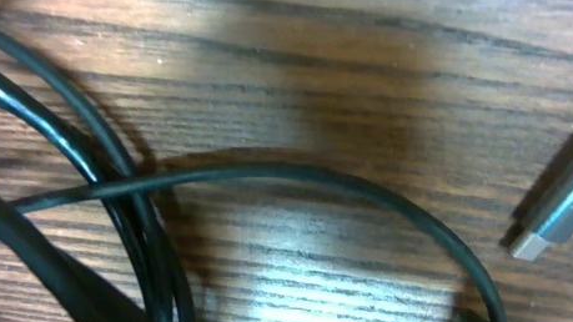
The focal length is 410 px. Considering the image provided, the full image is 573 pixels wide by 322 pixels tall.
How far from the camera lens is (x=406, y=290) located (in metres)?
0.096

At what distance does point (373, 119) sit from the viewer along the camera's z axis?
87 mm

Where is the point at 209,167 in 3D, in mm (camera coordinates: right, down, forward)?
(-17, 2, 93)

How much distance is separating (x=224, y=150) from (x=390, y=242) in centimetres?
4.4

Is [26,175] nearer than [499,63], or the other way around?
[499,63]

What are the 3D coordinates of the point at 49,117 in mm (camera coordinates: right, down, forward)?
(-53, -10, 94)

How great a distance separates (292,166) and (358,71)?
0.025 meters

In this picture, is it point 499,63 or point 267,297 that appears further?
point 267,297

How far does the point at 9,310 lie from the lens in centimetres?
11.7

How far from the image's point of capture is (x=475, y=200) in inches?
3.45

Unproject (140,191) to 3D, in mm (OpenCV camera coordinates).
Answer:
(-34, 7, 95)

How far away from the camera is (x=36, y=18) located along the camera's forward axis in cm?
9.2

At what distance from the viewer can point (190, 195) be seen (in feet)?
0.322

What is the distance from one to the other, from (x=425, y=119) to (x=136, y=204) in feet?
0.223

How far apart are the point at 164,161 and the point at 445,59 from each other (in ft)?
0.217

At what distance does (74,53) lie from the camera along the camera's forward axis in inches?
3.67

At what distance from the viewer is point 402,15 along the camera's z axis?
81 mm

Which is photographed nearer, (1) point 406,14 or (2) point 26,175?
(1) point 406,14

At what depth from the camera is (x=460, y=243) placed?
0.292 ft
